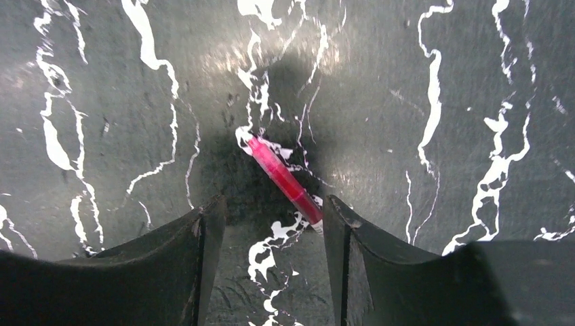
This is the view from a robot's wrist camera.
gripper pushed 0.04 m where it points... still short of the pink pen? Return JSON.
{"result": false}
